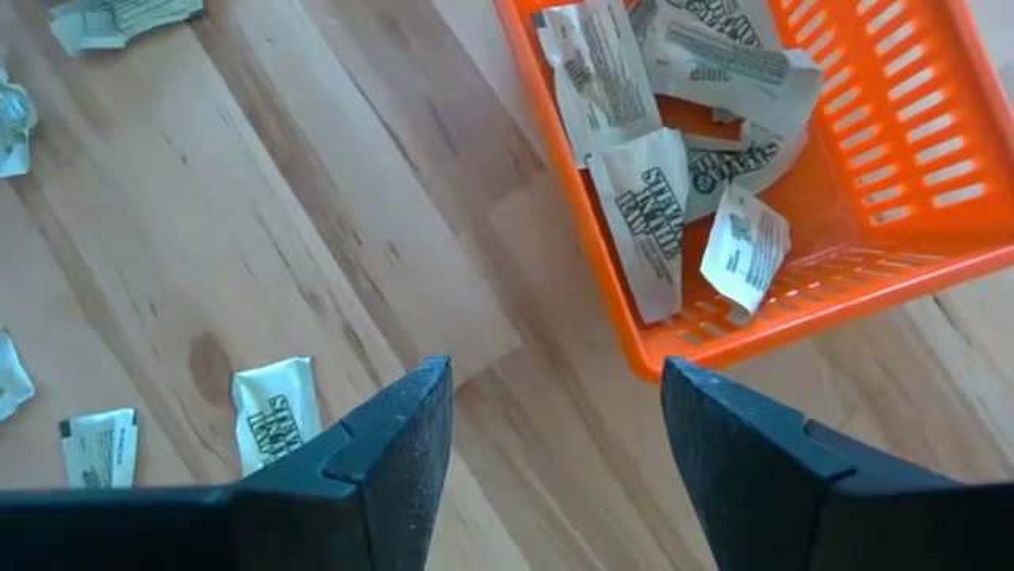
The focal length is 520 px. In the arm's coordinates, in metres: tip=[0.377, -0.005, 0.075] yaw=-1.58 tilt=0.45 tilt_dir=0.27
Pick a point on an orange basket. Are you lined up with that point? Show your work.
Orange basket: at (892, 197)
Where the gripper would land: (571, 354)
Error right in the picture ≈ 0.105 m
Error up in the picture ≈ 0.053 m
Picture right, in the arm's axes = (cos(yaw), sin(yaw)) = (cos(-1.58), sin(-1.58)) = (-0.009, -1.000)
Picture up, in the arm's axes = (-sin(yaw), cos(yaw)) = (1.000, -0.009)
Move = error right × picture right + error up × picture up = 0.105 × (-0.009, -1.000) + 0.053 × (1.000, -0.009) = (0.052, -0.105) m
New position = tip + move = (0.377, -0.005) + (0.052, -0.105) = (0.429, -0.110) m
Distance to move = √(0.052² + (-0.105)²) = 0.117 m
Lined up (within 0.02 m)? 0.117 ≥ 0.02, so no
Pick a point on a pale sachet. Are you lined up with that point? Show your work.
Pale sachet: at (639, 172)
Where the gripper would land: (571, 354)
Error right in the picture ≈ 0.023 m
Error up in the picture ≈ 0.063 m
Picture right, in the arm's axes = (cos(yaw), sin(yaw)) = (cos(-1.58), sin(-1.58)) = (-0.009, -1.000)
Picture up, in the arm's axes = (-sin(yaw), cos(yaw)) = (1.000, -0.009)
Move = error right × picture right + error up × picture up = 0.023 × (-0.009, -1.000) + 0.063 × (1.000, -0.009) = (0.063, -0.024) m
New position = tip + move = (0.377, -0.005) + (0.063, -0.024) = (0.440, -0.029) m
Distance to move = √(0.063² + (-0.024)²) = 0.067 m
Lined up (within 0.02 m)? 0.067 ≥ 0.02, so no
